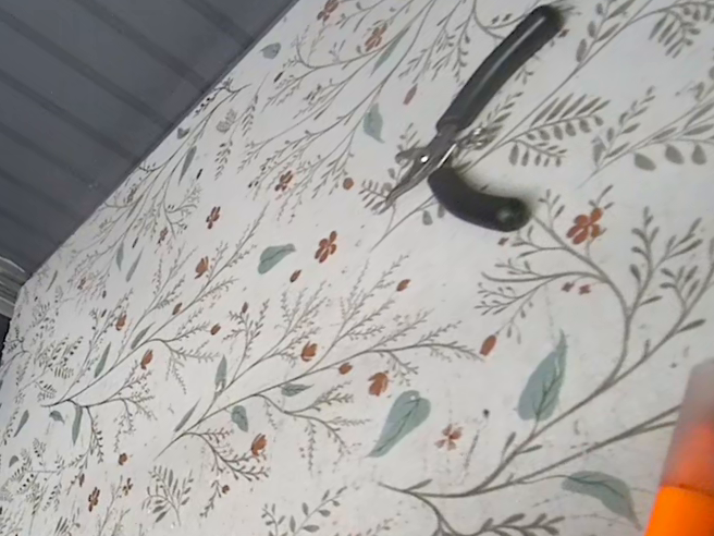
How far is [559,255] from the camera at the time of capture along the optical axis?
0.335 meters

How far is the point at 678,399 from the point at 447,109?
174mm

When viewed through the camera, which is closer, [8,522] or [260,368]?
[260,368]

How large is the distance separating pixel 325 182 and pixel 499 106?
10.7 cm

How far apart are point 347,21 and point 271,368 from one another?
0.232m

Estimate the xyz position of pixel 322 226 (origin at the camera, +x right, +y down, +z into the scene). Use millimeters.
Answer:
(-22, -22, 453)

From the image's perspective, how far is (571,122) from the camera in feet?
1.196

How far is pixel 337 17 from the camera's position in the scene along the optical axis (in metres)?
0.550

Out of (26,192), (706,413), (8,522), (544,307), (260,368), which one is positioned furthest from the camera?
(26,192)

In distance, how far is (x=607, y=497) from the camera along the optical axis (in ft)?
0.906

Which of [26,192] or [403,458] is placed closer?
[403,458]

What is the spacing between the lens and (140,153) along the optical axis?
30.14 inches

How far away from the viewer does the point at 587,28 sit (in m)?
0.385

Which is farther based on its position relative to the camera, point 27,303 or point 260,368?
point 27,303

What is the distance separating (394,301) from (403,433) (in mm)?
67

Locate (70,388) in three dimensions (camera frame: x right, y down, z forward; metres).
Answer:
(-0.242, 0.093, 0.609)

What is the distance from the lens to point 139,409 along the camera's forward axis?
50.8 centimetres

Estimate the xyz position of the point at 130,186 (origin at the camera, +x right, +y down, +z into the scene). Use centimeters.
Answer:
(-21.3, -7.9, 70.9)

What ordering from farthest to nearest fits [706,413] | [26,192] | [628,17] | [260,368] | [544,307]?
[26,192]
[260,368]
[628,17]
[544,307]
[706,413]

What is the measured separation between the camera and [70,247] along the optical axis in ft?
2.523

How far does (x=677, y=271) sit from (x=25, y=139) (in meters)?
0.629

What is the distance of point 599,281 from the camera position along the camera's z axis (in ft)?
1.049

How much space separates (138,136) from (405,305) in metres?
0.462
